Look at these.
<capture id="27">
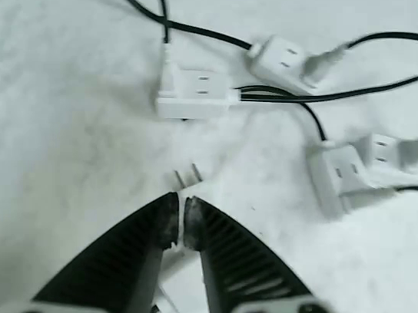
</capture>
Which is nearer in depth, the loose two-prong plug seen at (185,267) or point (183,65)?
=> the loose two-prong plug seen at (185,267)
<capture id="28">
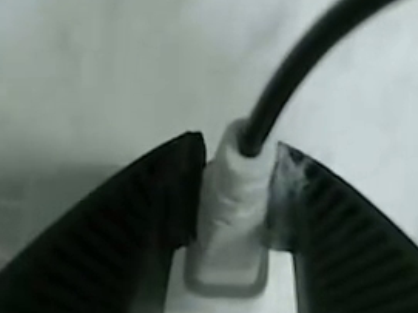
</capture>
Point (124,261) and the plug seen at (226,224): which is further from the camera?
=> the plug seen at (226,224)
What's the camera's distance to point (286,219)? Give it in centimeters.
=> 12.4 cm
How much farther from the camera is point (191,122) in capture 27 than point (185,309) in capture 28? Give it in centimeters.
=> 10.5 cm
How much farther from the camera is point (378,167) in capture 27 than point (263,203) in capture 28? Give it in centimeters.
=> 10.7 cm
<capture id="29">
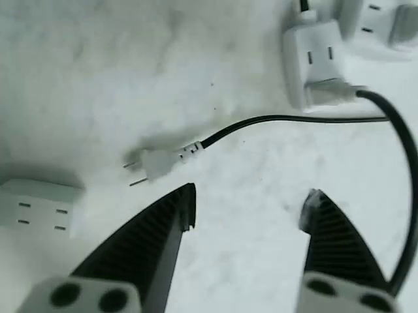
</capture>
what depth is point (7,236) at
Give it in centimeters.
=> 20.2 cm
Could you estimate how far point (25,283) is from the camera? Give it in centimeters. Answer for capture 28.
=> 9.9 cm
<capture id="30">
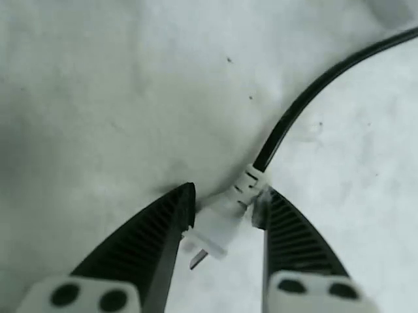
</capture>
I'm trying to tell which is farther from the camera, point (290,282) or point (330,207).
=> point (330,207)
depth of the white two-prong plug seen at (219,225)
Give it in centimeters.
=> 12.1 cm
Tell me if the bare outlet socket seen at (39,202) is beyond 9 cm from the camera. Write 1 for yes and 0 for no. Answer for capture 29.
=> 1
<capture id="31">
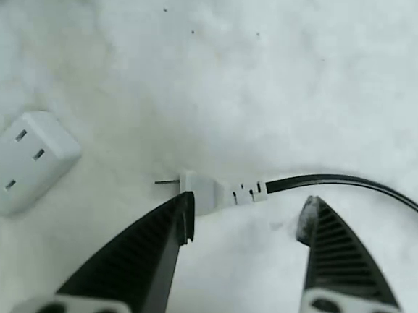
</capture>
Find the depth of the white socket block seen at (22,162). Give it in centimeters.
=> 15.0 cm
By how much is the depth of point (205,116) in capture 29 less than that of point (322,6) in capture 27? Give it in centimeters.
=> 10.3 cm
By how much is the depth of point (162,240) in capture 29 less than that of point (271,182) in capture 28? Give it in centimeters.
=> 2.6 cm
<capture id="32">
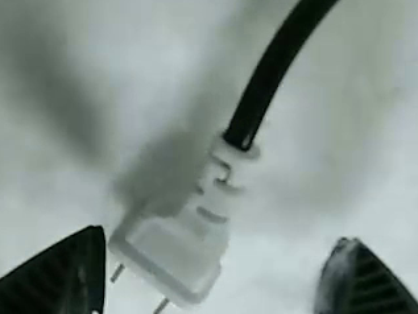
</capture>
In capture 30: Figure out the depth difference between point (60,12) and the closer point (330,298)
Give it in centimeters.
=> 3.2 cm
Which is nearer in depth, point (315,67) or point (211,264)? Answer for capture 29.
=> point (315,67)
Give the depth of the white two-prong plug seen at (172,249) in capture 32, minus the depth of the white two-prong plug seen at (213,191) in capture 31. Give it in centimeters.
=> -3.2 cm
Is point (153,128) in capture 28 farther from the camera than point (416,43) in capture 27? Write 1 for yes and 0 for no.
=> 0
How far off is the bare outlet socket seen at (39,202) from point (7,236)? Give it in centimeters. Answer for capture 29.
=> 4.8 cm
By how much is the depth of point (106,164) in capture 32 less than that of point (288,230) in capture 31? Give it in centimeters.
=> 2.7 cm
